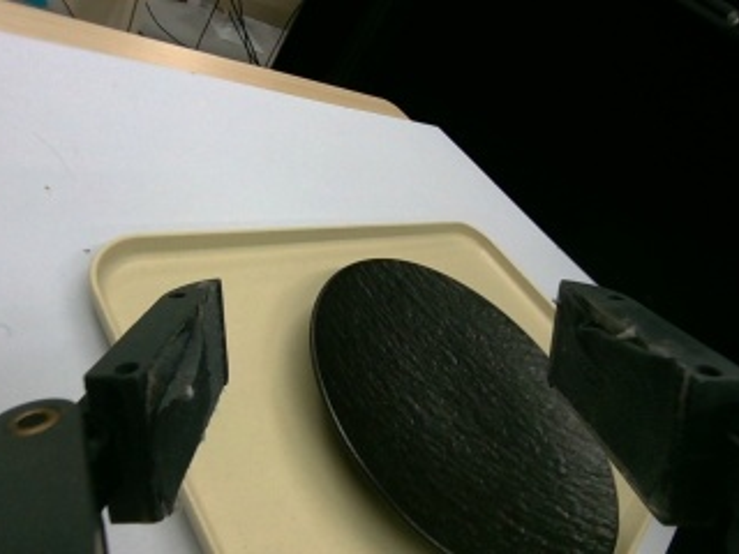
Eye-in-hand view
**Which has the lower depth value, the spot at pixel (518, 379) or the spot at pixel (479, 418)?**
the spot at pixel (479, 418)

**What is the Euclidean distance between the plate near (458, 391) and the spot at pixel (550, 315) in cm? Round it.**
20 centimeters

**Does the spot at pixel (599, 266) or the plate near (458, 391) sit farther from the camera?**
the spot at pixel (599, 266)

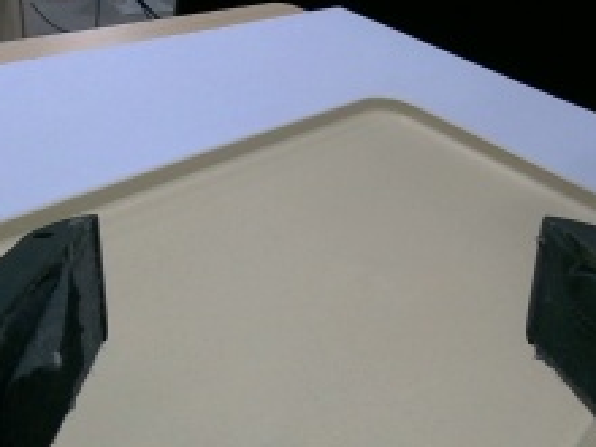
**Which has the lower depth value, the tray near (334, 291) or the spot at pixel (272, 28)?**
the tray near (334, 291)

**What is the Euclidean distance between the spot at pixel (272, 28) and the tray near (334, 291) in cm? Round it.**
39 centimeters

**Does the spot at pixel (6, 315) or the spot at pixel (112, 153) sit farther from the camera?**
the spot at pixel (112, 153)

